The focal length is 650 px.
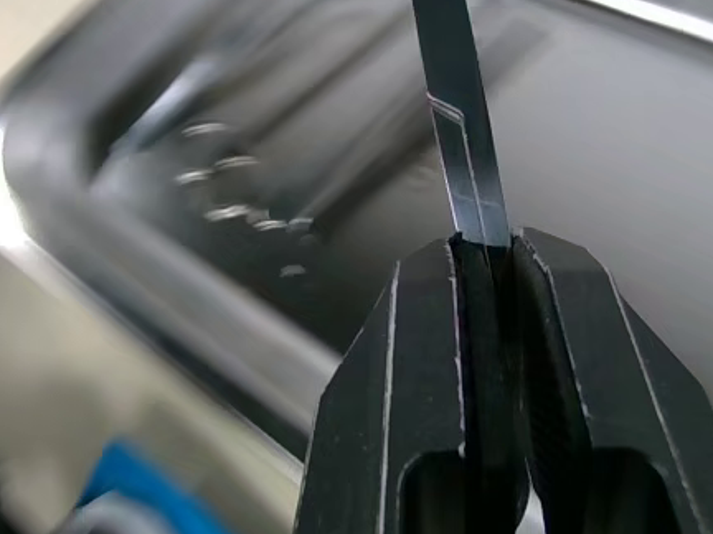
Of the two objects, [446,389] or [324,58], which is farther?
[324,58]

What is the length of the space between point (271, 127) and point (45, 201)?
9.0 cm

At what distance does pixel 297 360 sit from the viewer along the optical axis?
0.651 feet

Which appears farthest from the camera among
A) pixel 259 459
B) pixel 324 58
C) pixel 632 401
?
pixel 324 58

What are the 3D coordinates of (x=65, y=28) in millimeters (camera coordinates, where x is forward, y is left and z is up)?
(269, 119, 98)

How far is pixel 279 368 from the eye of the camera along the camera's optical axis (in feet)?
0.66

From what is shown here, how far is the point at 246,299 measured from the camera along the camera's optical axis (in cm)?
21.2

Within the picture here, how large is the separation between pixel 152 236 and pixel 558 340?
0.19m

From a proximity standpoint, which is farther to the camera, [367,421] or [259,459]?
[259,459]

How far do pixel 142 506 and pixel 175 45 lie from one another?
0.571ft

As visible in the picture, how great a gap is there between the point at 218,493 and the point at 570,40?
19.2 cm

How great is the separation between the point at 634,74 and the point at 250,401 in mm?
167

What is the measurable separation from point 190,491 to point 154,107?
0.14 meters

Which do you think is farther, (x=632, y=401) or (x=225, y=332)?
(x=225, y=332)

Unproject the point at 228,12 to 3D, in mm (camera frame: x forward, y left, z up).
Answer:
(264, 53, 105)

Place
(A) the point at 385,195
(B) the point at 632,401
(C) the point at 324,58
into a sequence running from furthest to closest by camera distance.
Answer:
(C) the point at 324,58 > (A) the point at 385,195 > (B) the point at 632,401

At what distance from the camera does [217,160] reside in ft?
0.80

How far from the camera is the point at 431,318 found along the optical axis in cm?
7.1

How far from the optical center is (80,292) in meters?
0.24

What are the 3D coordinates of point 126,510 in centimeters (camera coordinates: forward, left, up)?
(18.3, 6.0, -6.4)

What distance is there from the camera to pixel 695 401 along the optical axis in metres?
0.06

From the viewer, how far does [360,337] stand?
7.0 cm

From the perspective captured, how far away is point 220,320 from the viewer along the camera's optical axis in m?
0.21
